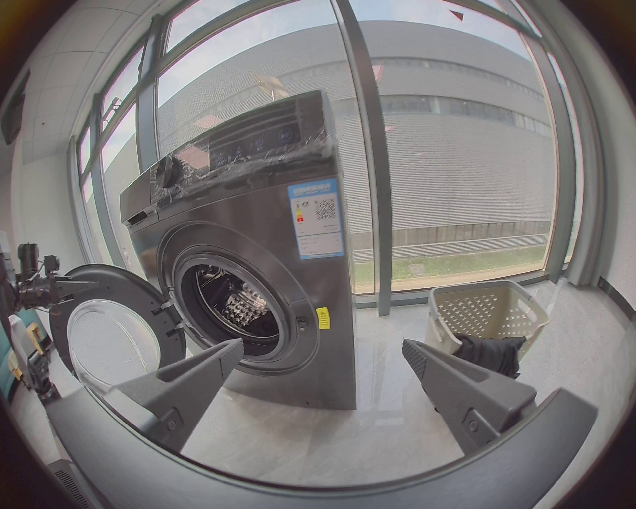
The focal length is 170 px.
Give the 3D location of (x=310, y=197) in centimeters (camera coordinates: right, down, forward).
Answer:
(-1.0, -7.8, 22.9)

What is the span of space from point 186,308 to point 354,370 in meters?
0.477

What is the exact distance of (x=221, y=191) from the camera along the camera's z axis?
241 mm

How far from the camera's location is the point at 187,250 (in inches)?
12.44

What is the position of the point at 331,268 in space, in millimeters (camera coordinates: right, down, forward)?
(20, 23, 268)

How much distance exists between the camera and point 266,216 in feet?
0.819

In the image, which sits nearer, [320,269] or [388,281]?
[320,269]

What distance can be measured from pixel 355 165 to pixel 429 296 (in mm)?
653

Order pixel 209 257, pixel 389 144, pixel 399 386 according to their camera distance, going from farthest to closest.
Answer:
pixel 389 144
pixel 399 386
pixel 209 257

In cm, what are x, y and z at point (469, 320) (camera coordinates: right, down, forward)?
(60.4, 26.7, 52.3)

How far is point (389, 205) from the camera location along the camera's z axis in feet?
2.278

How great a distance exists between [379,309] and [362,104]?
3.323ft

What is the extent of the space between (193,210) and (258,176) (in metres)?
0.148

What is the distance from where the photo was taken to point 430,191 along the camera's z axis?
2.436 feet

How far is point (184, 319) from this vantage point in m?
0.421

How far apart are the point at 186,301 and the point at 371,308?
0.938m

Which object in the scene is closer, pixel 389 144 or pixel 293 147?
pixel 293 147

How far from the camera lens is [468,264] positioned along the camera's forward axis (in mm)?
854

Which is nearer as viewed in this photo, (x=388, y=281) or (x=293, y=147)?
(x=293, y=147)

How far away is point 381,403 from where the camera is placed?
0.482 metres

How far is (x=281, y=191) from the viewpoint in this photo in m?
0.231

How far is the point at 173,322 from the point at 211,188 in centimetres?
41.3

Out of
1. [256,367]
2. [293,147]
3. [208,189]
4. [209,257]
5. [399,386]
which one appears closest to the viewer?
[293,147]
